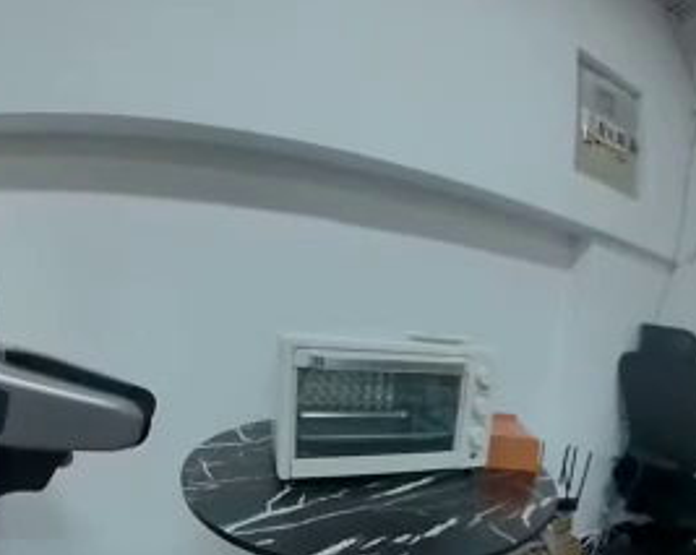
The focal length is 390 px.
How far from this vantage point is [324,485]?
2.135 ft

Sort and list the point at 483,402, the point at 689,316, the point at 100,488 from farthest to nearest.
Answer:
1. the point at 689,316
2. the point at 100,488
3. the point at 483,402

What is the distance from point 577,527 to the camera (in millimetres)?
1340

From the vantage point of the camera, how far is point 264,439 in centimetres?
89.5

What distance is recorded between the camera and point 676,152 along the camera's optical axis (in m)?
1.567

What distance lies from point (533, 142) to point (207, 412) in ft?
4.466

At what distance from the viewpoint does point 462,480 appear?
679 millimetres

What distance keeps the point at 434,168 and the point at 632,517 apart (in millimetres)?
1965

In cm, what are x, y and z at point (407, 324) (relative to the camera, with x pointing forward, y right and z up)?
(126.4, 19.3, -15.0)

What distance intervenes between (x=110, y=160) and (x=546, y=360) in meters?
1.633

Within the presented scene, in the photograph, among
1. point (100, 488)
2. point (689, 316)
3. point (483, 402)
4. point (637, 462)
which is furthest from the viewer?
point (689, 316)

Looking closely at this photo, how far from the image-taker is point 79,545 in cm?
93.1

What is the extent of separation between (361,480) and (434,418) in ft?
0.613

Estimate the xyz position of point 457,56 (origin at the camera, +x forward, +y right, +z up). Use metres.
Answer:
(1.209, 0.321, 0.728)

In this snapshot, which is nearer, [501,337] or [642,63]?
[501,337]

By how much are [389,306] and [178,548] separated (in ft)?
3.331

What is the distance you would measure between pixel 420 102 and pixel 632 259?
1.157 meters

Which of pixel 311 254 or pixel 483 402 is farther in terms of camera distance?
pixel 311 254

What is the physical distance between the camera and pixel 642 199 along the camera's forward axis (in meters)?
1.468

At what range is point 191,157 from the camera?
112.0 centimetres

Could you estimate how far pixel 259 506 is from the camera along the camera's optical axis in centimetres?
56.3

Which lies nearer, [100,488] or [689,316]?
[100,488]

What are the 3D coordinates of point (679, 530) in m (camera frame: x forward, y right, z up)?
(0.863, 1.136, -0.835)
